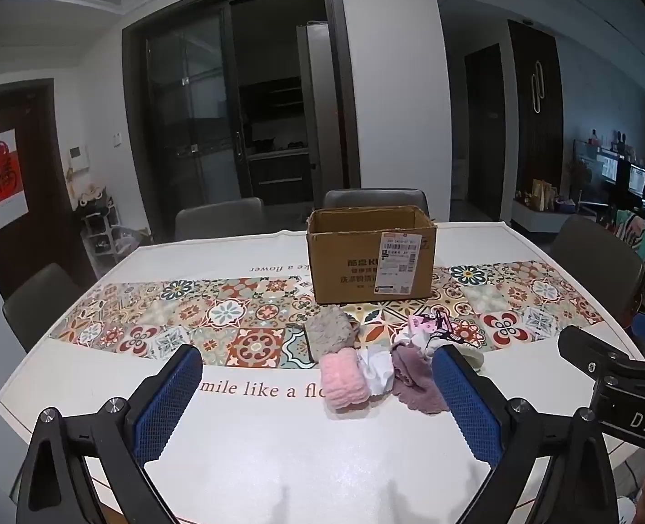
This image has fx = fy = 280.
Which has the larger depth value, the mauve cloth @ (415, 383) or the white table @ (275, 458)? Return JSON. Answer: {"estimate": "mauve cloth"}
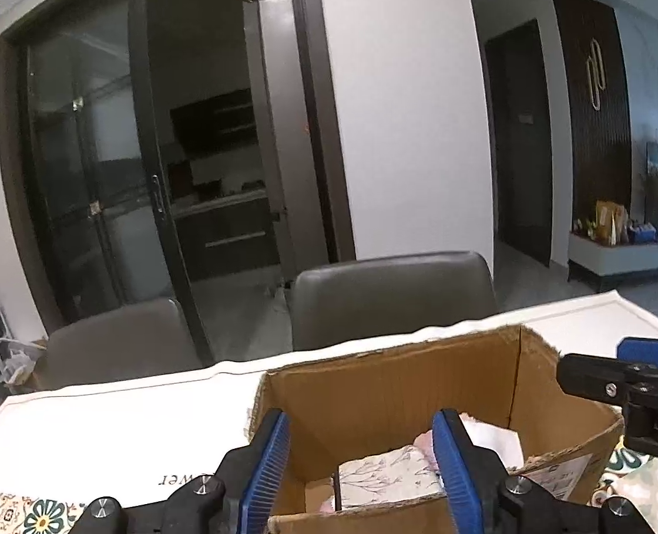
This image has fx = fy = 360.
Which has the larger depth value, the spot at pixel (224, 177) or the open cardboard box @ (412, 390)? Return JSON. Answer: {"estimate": "spot at pixel (224, 177)"}
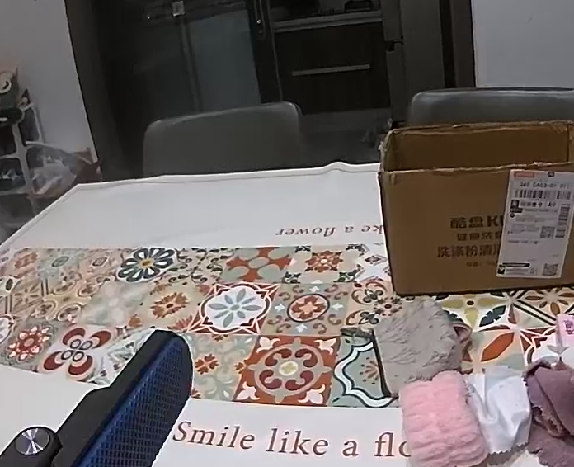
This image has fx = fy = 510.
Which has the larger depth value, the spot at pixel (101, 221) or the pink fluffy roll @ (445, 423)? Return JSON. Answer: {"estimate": "spot at pixel (101, 221)"}
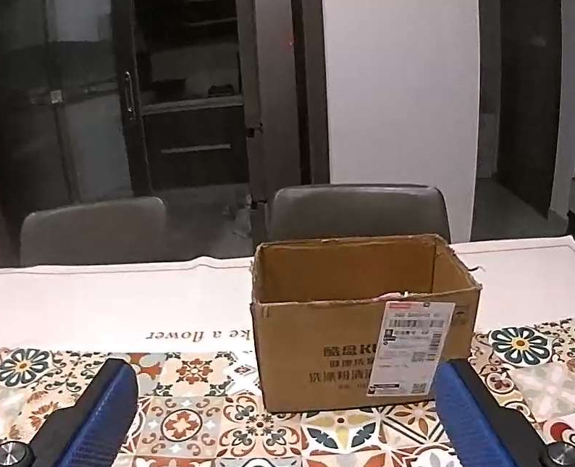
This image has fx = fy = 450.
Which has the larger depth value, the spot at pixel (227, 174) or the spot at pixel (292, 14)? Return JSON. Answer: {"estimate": "spot at pixel (227, 174)"}
